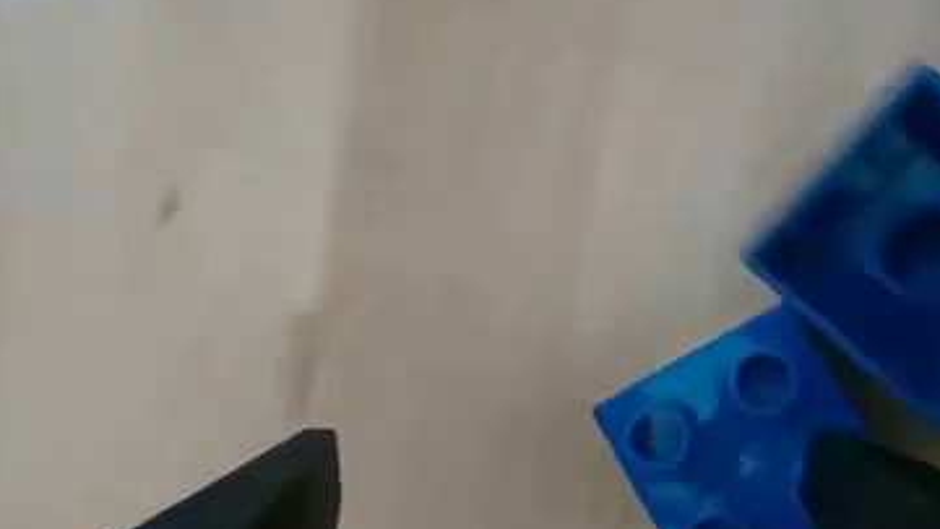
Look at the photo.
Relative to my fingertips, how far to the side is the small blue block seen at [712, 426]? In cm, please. 1.8 cm right, more or less.
